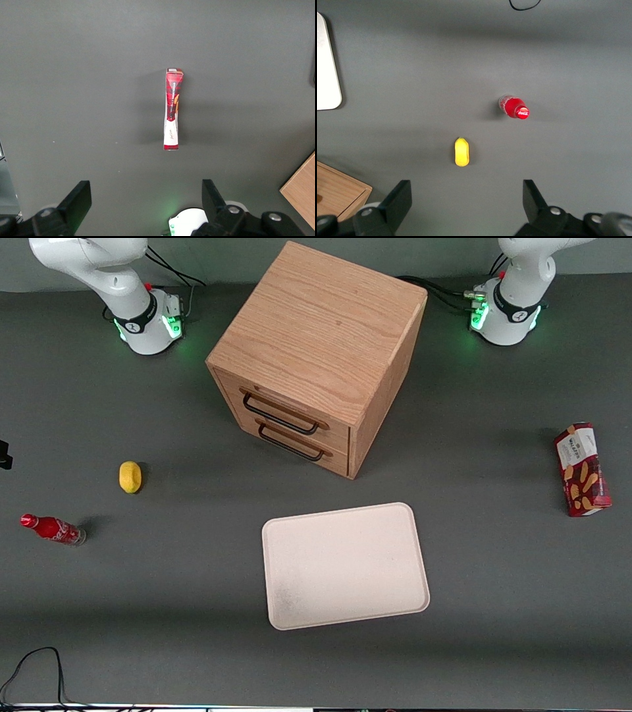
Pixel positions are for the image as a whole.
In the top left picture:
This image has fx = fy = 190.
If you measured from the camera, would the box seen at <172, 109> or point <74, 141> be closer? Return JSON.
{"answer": "box seen at <172, 109>"}
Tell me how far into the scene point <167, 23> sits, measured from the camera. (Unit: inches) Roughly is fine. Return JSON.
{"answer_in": 20}
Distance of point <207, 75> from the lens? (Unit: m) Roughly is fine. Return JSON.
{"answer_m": 0.56}
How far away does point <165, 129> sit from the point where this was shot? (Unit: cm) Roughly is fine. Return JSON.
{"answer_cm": 51}
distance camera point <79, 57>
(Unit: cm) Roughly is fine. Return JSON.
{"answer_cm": 55}
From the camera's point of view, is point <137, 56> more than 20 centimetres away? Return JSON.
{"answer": true}
